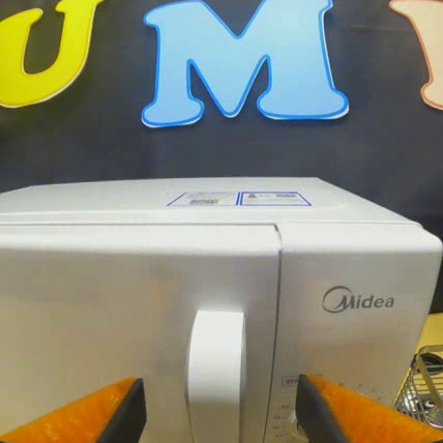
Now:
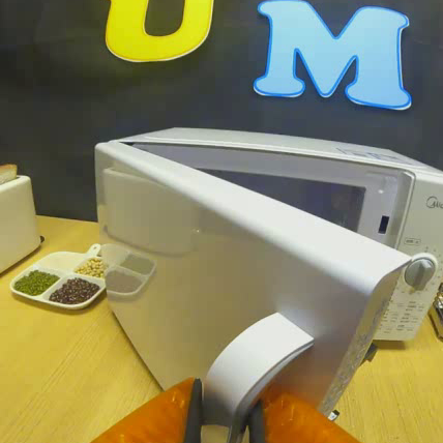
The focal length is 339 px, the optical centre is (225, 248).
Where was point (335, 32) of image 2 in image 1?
[238, 31]
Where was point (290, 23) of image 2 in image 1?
[181, 30]
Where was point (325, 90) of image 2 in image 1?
[230, 108]
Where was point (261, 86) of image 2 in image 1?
[150, 115]
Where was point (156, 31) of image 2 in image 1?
[34, 67]
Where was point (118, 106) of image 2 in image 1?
[4, 160]
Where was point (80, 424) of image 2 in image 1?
out of view
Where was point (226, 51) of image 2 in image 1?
[111, 78]
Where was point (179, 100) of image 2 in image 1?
[60, 146]
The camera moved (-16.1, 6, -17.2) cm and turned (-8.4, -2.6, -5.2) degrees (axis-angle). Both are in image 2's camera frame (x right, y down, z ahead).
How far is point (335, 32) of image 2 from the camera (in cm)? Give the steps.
In image 1: (238, 31)
Lens distortion: too large to triangulate
Depth ≈ 57.6 cm
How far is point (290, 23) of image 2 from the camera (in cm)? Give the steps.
In image 1: (181, 30)
Lens distortion: too large to triangulate
Depth ≈ 59.4 cm
